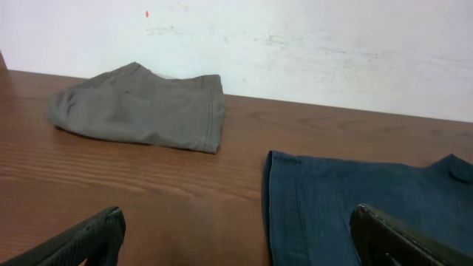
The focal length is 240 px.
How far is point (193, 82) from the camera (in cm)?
52.7
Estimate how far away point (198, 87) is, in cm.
51.2
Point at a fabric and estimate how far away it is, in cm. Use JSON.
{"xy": [128, 106], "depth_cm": 42.8}
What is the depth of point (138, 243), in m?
0.249
